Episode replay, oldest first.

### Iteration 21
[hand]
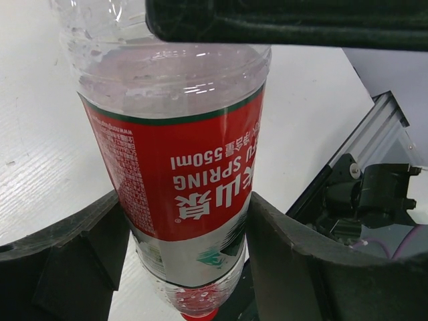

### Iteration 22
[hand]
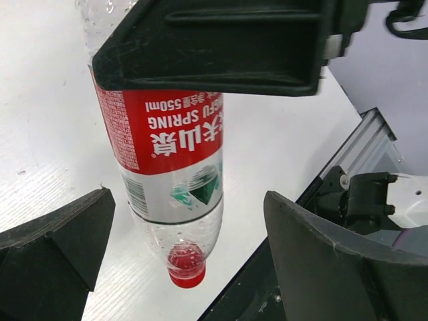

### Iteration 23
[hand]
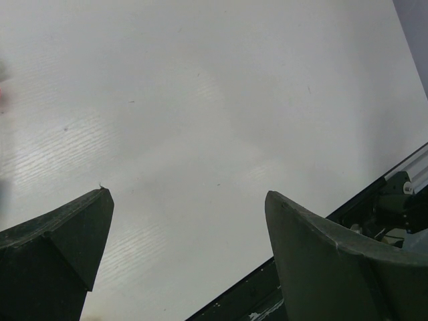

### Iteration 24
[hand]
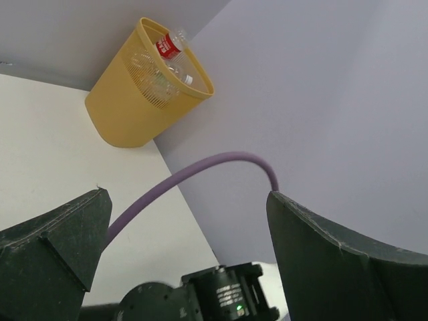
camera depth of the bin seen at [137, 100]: 73 cm
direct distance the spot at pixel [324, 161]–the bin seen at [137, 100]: 53 cm
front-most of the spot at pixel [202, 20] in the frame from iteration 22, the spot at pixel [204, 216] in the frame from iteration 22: the spot at pixel [202, 20] in the frame from iteration 22
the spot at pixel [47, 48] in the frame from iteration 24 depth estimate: 73 cm
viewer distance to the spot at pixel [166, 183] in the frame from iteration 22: 15 cm
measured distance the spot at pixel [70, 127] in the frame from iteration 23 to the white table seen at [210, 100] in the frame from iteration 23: 20 cm
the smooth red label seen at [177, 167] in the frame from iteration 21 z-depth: 8 cm
